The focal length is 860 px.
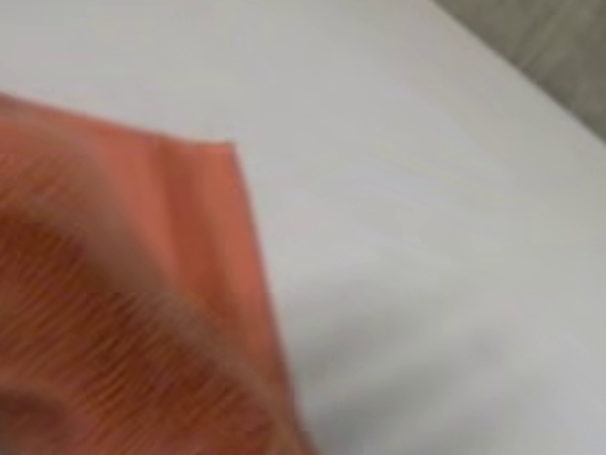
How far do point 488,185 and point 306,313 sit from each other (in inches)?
7.92

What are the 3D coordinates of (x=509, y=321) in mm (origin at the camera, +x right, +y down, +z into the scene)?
(91, 41, 379)

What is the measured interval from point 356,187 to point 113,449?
236 millimetres

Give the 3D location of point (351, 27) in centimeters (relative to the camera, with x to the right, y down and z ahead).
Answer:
(3.4, -13.9, 57.9)

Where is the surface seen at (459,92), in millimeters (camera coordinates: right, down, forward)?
(109, -94, 582)

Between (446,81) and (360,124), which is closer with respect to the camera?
(360,124)

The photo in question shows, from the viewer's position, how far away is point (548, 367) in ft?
1.203

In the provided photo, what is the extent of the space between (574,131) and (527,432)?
373mm

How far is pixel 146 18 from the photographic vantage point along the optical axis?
0.439 meters

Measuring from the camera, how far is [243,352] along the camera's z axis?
11.34 inches

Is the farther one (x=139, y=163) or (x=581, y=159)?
(x=581, y=159)

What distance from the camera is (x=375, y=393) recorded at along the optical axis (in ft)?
0.999

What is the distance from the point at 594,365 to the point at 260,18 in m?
0.276

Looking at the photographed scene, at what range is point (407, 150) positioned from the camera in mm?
464

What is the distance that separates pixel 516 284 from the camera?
40.8 centimetres

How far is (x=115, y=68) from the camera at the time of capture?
38.7 centimetres

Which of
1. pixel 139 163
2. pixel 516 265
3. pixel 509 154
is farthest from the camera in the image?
pixel 509 154

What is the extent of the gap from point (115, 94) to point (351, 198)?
0.380 ft

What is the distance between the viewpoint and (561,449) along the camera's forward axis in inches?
12.93

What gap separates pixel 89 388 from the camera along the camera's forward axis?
0.616 feet

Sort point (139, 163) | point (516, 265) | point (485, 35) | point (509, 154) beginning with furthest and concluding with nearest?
point (485, 35) → point (509, 154) → point (516, 265) → point (139, 163)

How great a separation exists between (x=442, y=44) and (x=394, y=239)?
0.311 m
